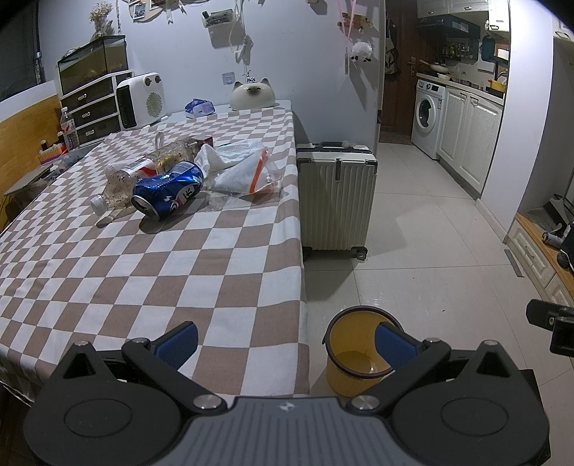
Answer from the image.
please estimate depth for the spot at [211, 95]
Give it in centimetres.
101.5 cm
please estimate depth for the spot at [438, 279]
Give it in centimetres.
123.3 cm
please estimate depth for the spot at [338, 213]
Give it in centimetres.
118.2 cm
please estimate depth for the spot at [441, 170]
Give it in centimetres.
222.0 cm
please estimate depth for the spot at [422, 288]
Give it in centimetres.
120.1 cm
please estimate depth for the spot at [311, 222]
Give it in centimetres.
122.3 cm
